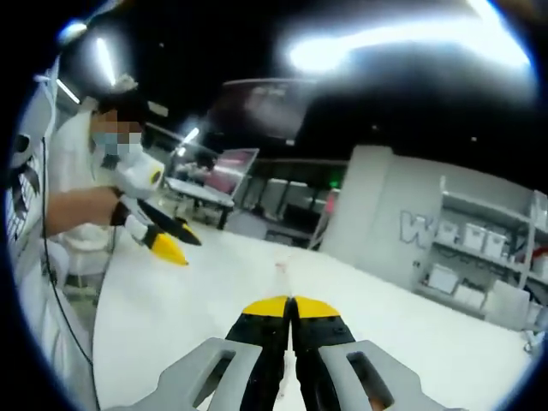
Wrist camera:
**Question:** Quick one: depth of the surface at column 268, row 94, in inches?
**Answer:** About 29.8 in.

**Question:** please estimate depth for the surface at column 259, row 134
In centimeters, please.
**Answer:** That's 76.3 cm.

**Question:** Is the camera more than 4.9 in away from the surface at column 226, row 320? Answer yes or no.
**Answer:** Yes.

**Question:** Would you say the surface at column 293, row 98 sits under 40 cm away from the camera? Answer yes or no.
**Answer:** No.

